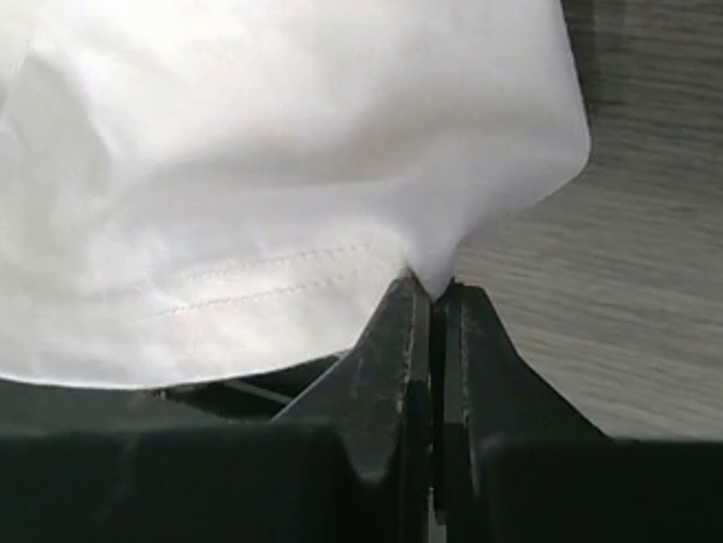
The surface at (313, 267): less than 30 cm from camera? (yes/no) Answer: yes
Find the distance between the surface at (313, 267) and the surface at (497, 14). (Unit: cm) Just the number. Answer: 5.9
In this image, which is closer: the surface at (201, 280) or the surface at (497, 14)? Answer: surface at (497, 14)
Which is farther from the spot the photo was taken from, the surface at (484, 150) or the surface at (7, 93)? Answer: surface at (7, 93)
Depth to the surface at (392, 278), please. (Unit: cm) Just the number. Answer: 15.6
